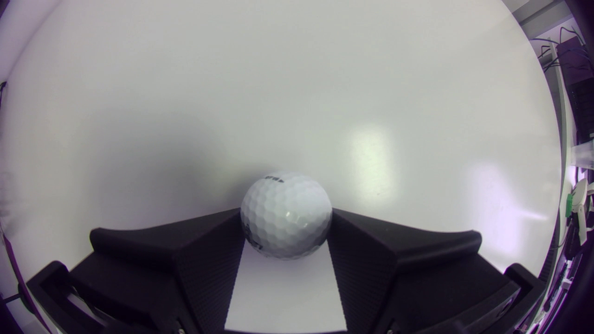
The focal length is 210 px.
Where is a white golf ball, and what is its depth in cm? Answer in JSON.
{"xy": [286, 214], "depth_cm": 11.0}
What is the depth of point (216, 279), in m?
0.08
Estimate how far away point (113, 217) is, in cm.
12.2
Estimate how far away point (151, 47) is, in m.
0.13
